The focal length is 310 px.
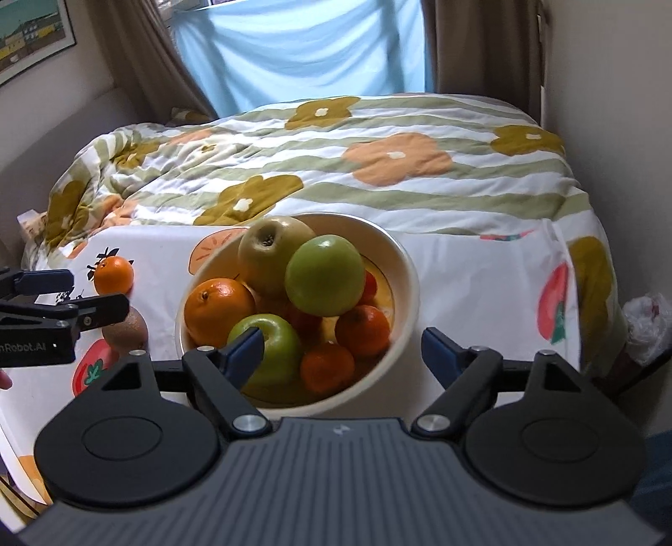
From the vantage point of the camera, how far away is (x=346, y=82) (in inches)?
53.68

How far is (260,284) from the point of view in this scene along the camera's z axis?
0.24m

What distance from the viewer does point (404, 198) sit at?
0.65 meters

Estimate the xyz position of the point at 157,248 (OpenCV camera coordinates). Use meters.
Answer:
(-0.246, -0.012, 0.374)

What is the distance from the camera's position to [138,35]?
1102 millimetres

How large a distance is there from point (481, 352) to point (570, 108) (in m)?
1.14

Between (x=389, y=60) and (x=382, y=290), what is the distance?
1.40 m

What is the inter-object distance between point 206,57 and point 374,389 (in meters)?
1.80

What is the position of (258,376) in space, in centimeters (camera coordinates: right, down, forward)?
(-5.2, 7.6, 18.5)

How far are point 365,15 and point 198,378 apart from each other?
5.069 ft

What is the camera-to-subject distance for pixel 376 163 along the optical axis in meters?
0.76

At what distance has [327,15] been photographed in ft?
3.71

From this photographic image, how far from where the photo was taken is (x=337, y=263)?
0.634 feet

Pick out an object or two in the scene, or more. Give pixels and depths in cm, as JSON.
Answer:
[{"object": "bowl", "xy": [409, 269], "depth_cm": 23.3}, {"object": "large orange", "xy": [219, 311], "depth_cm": 21.3}, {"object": "kiwi", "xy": [127, 330], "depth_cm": 24.2}, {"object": "yellow-green apple", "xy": [269, 251], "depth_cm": 23.5}, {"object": "green apple", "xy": [325, 275], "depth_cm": 19.2}]

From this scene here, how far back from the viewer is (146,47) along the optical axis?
3.841 ft

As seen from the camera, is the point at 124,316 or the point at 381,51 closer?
the point at 124,316

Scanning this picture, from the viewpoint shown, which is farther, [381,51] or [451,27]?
[381,51]
